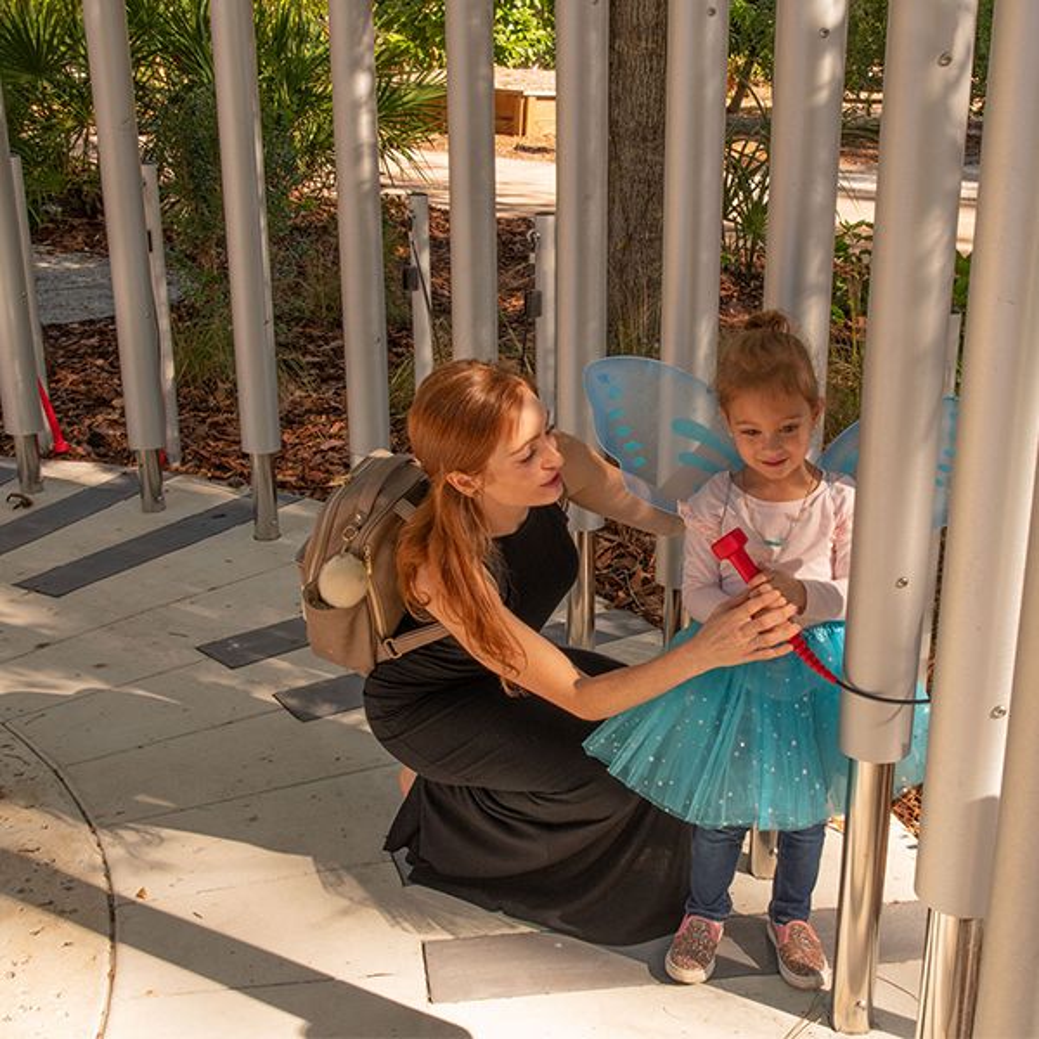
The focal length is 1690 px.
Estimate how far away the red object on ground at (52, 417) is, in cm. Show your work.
Endpoints: (38, 378), (63, 454)
Physical size ≈ 32.6 cm
Size in the image = √((63 − 38)² + (454 − 378)²) = 80 px
Distance from the camera = focal length × physical size ÷ size in the image = 1690 × 32.6 ÷ 80 = 688.7 cm
